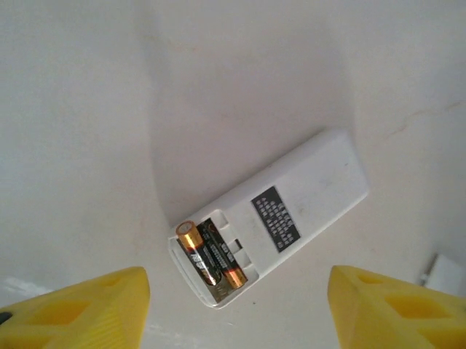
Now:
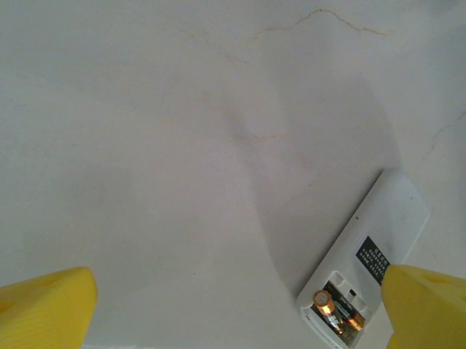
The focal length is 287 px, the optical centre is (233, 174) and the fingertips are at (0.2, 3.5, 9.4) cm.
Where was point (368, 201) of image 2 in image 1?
[291, 155]
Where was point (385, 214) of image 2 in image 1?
[305, 170]
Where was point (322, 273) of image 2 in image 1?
[205, 209]
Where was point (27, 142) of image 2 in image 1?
out of view
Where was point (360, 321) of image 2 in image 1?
[239, 278]
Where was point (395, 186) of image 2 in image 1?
[327, 144]
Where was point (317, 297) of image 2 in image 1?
[182, 226]
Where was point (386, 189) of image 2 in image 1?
[317, 145]
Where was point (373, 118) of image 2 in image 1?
[327, 69]
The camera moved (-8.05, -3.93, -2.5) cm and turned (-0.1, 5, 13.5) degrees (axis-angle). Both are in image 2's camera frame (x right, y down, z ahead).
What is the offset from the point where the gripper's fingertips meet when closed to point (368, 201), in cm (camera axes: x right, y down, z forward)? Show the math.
Same point in image 1: (291, 155)
Lens distortion: small
With the camera's turn undone = (291, 155) rotated by (0.1, -5, -13.5) degrees = (260, 145)
Shift in x = 260 - 368 = -108 px
Pixels from centre = 260 - 233 = 27 px
Depth = (focal length × move right - pixels from centre × move ahead) / shift = (287 × (-8.05) - 27 × (-2.5)) / (-108) = (-2310.35 - (-67.5)) / (-108) = -2242.85 / (-108) = 20.8 cm
Right of the camera = (x - centre x) × depth / focal length = (368 - 233) × 20.8 / 287 = 9.8 cm
Down from the camera = (y - centre y) × depth / focal length = (201 - 174) × 20.8 / 287 = 2.0 cm
From the fingertips = (right, down, depth) - fingertips = (9.8, 2.0, 20.8) - (0.2, 3.5, 9.4) = (9.6, -1.5, 11.4) cm
Would closing now pinch that exact spot? no
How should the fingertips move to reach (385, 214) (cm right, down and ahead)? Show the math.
Same point in image 1: (305, 170)
Lens distortion: small
With the camera's turn undone = (305, 170) rotated by (0.1, -5, -13.5) degrees = (276, 156)
Shift in x = 276 - 385 = -109 px
Pixels from centre = 276 - 233 = 43 px
Depth = (focal length × move right - pixels from centre × move ahead) / shift = (287 × (-8.05) - 43 × (-2.5)) / (-109) = (-2310.35 - (-107.5)) / (-109) = -2202.85 / (-109) = 20.2 cm
Right of the camera = (x - centre x) × depth / focal length = (385 - 233) × 20.2 / 287 = 10.7 cm
Down from the camera = (y - centre y) × depth / focal length = (214 - 174) × 20.2 / 287 = 2.8 cm
From the fingertips = (right, down, depth) - fingertips = (10.7, 2.8, 20.2) - (0.2, 3.5, 9.4) = (10.5, -0.7, 10.8) cm
Would closing now pinch that exact spot? no
